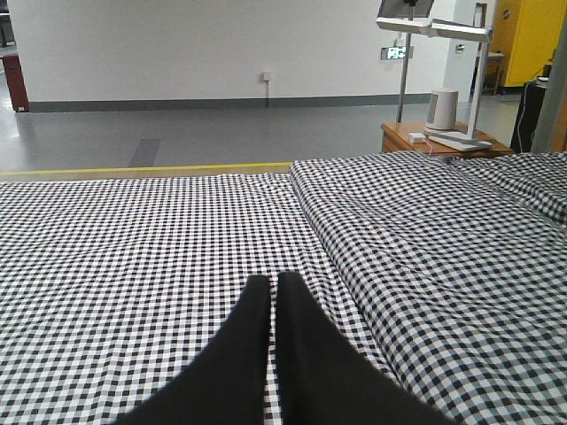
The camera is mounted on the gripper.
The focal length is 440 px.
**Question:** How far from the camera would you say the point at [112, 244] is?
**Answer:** 102.4 cm.

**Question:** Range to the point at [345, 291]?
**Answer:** 85.8 cm.

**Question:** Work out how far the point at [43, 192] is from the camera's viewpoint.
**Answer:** 132.7 cm.

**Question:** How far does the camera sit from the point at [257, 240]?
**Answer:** 103.1 cm.

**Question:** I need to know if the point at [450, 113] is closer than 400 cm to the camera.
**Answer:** Yes.

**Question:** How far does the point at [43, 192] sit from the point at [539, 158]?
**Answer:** 159.3 cm.

